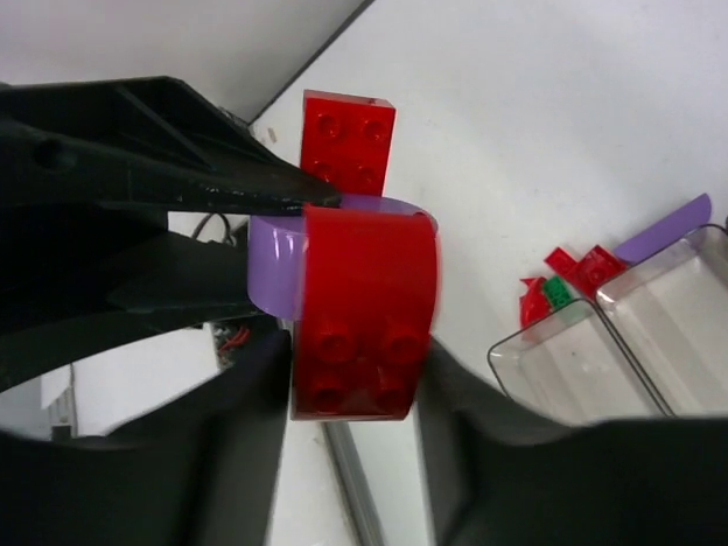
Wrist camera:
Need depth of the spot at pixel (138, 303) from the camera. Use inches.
Estimated at 6.0 inches.
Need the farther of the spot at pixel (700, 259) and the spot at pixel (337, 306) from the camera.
The spot at pixel (700, 259) is the more distant one.
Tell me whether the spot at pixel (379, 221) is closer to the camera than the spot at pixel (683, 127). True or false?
True
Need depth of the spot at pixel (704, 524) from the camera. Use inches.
Roughly 1.1 inches from the viewpoint.
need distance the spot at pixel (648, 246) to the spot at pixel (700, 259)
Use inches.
Just about 1.6 inches.
